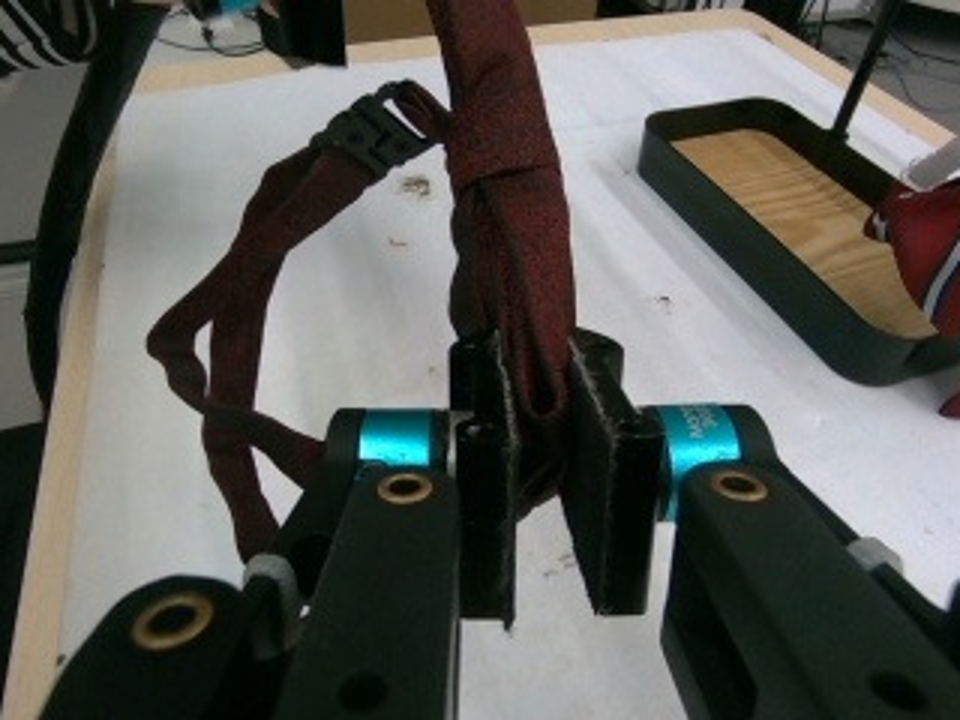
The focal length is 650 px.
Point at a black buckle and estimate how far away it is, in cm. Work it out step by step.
Position in the image: (367, 130)
Edges: (352, 110), (387, 169)
Apparent span = sqrt((387 - 352)**2 + (169 - 110)**2) = 69 px
True span ~ 1.2 cm
Distance = focal length * true span / apparent span = 650 * 1.2 / 69 = 11.3 cm
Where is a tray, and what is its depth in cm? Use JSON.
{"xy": [760, 175], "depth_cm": 37.4}
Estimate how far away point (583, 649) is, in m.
0.20
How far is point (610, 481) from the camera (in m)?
0.08
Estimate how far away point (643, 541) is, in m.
0.08
